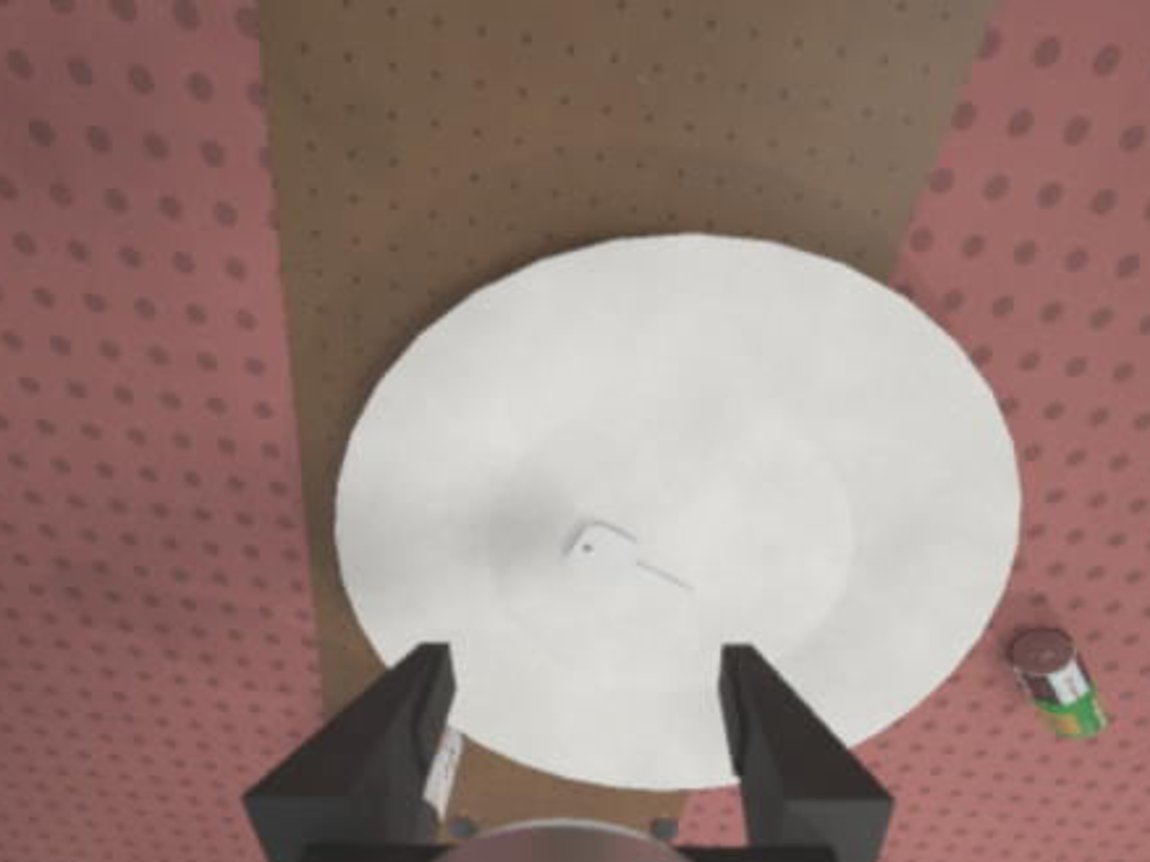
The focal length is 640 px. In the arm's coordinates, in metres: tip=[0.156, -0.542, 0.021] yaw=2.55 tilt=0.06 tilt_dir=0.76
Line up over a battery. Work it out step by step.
Battery: pixel (1059, 682)
Spot straight below the gripper: (600, 490)
Offset right in the image: about 0.196 m
Offset up in the image: about -0.083 m
Image right, in the arm's axes = (cos(yaw), sin(yaw)) = (cos(2.55), sin(2.55)) = (-0.830, 0.558)
Image up, in the arm's axes = (-sin(yaw), cos(yaw)) = (-0.558, -0.830)
Move = offset right * image right + offset up * image up = 0.196 * (-0.830, 0.558) + (-0.083) * (-0.558, -0.830) = (-0.116, 0.178) m
New position = tip + move = (0.156, -0.542) + (-0.116, 0.178) = (0.040, -0.364) m
Length of the move = sqrt((-0.116)^2 + 0.178^2) = 0.212 m
Already lined up (within 0.02 m)? 0.212 >= 0.02, so no
